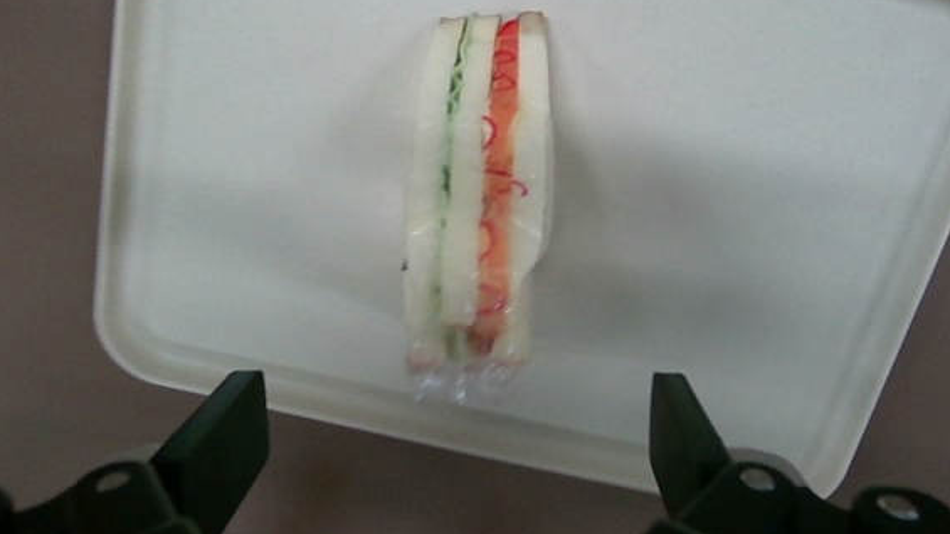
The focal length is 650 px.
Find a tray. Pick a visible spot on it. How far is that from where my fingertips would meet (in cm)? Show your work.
Where the fingertips would meet: pixel (464, 381), depth ≈ 16.3 cm
Tray: pixel (777, 182), depth ≈ 29.6 cm
Forward = object depth - fingertip depth = 29.6 - 16.3 = 13.3 cm
Right of the fingertips ≈ 13.3 cm
Down from the fingertips ≈ -4.8 cm
Distance = sqrt(forward^2 + right^2 + down^2) = sqrt(13.3^2 + 13.3^2 + (-4.8)^2) = 19.4 cm
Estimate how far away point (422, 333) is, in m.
0.215
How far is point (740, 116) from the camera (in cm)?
28.9
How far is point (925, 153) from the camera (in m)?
0.291
